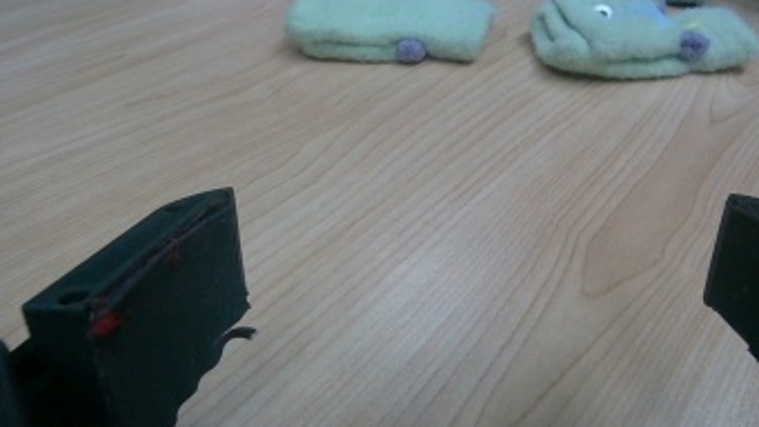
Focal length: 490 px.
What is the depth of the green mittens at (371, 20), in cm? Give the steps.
Actual size ≈ 11.3 cm
Endpoints: (286, 20), (490, 20)
Apparent size = 490 − 286 = 204 px
Distance = focal length × actual size ÷ apparent size = 490 × 11.3 ÷ 204 = 27.1 cm
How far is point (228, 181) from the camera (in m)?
0.19
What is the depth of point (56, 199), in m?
0.19
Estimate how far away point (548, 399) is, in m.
0.13
